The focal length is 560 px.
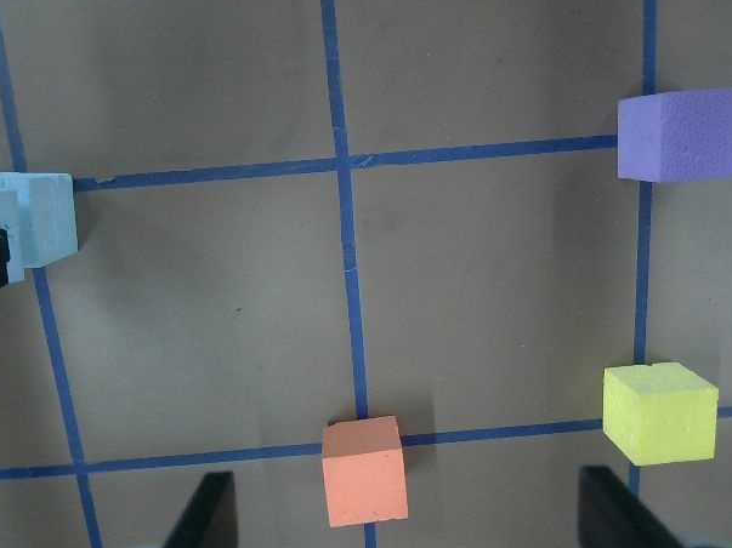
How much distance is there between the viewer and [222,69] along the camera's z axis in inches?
16.34

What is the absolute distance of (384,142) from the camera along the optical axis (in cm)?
43.0

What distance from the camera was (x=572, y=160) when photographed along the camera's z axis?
1.433ft

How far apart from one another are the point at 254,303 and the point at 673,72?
370 mm

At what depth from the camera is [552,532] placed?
1.665 feet

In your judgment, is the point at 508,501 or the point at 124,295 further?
the point at 508,501

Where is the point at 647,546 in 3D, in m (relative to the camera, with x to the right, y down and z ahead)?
(0.056, 0.054, 0.110)

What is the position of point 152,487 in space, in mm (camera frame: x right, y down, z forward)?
(-186, 186, 487)

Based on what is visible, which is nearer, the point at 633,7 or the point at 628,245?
the point at 633,7

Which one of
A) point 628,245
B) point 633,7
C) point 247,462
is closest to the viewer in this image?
point 633,7

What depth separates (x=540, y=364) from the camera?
472 mm

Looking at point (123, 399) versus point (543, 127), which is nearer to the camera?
point (543, 127)

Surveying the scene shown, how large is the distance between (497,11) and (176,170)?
0.267 metres

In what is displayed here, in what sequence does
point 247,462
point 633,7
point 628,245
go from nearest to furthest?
point 633,7 < point 628,245 < point 247,462

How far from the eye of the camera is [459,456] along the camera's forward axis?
0.488 metres

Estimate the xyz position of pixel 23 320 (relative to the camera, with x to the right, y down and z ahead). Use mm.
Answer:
(-276, 38, 452)

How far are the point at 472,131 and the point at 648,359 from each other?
245 mm

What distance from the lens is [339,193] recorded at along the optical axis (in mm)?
437

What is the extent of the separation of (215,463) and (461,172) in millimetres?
321

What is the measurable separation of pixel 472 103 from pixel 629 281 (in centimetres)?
19.4

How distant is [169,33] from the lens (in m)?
0.409

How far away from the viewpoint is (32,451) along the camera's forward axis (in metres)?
0.476

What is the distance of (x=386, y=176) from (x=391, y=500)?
0.249 metres
